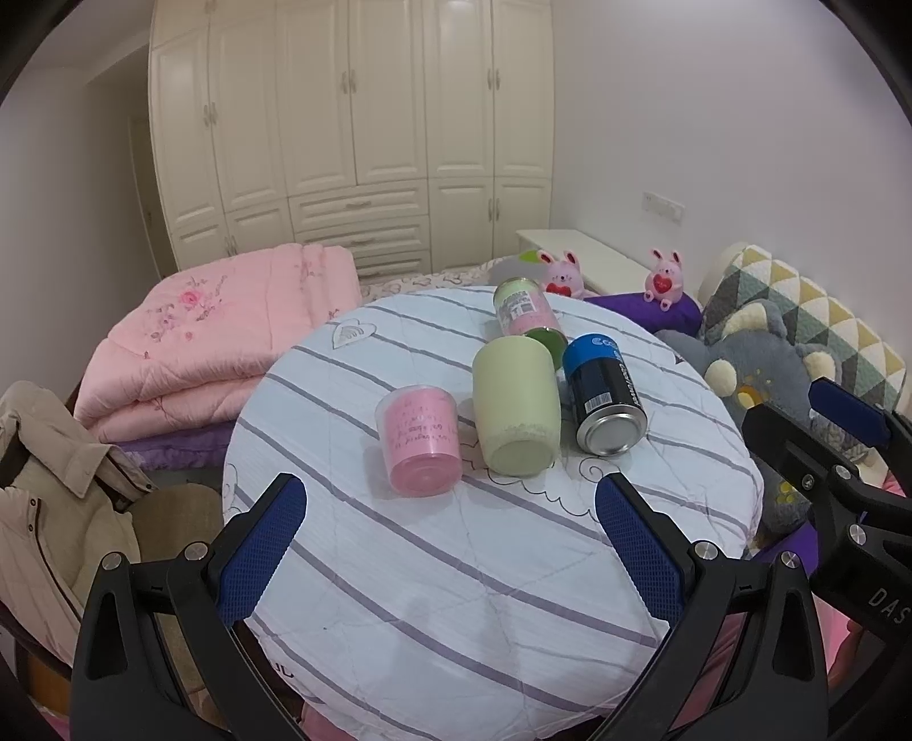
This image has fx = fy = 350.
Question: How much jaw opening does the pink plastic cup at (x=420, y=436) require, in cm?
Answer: Around 5.9 cm

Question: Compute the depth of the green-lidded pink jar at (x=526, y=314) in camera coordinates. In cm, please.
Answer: Around 37.1 cm

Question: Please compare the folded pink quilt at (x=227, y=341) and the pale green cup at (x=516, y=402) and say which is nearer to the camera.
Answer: The pale green cup

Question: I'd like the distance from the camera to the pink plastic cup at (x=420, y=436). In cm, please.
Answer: Around 24.9 cm

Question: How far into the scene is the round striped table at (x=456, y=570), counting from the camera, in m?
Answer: Around 0.215 m

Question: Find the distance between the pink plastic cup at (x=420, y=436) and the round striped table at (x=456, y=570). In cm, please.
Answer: Around 10.0 cm

